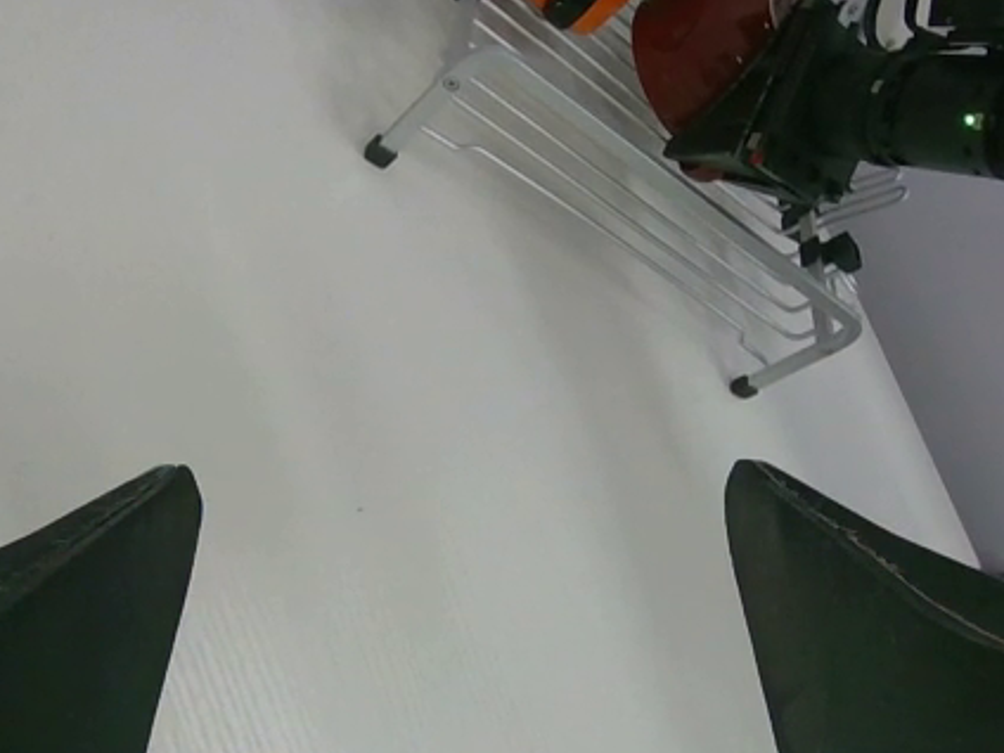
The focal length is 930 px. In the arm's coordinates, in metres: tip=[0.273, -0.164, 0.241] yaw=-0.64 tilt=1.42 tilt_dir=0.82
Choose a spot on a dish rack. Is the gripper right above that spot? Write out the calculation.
Dish rack: pixel (548, 100)
Spot straight below the gripper: (68, 690)
Error right in the picture ≈ 0.144 m
Error up in the picture ≈ 0.277 m
Picture right, in the arm's axes = (cos(yaw), sin(yaw)) = (cos(-0.64), sin(-0.64)) = (0.802, -0.597)
Picture up, in the arm's axes = (-sin(yaw), cos(yaw)) = (0.597, 0.802)
Move = error right × picture right + error up × picture up = 0.144 × (0.802, -0.597) + 0.277 × (0.597, 0.802) = (0.281, 0.136) m
New position = tip + move = (0.273, -0.164) + (0.281, 0.136) = (0.554, -0.028) m
Distance to move = √(0.281² + 0.136²) = 0.312 m
Lined up (within 0.02 m)? 0.312 ≥ 0.02, so no
